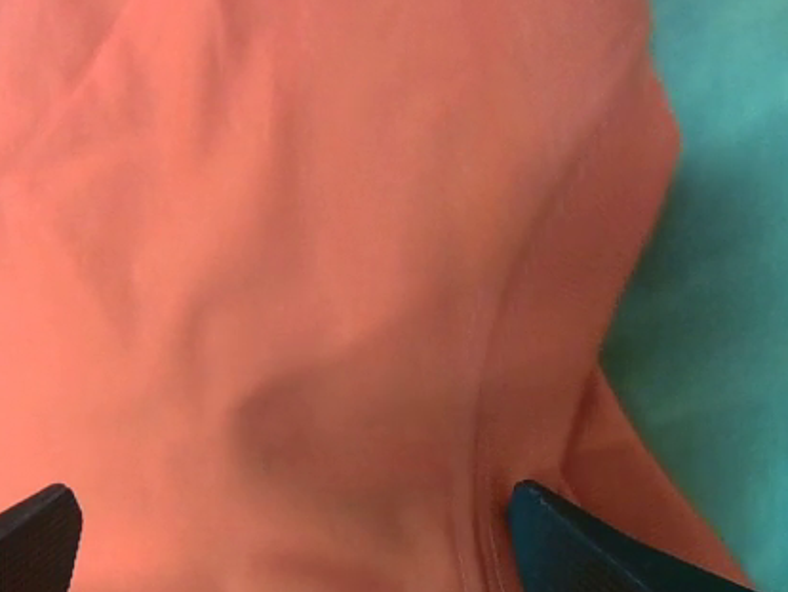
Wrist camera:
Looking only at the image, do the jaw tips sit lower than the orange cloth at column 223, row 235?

Yes.

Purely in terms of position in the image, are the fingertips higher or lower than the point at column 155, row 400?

The fingertips are lower in the image.

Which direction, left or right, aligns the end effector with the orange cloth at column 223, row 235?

Pretty sure it's left.

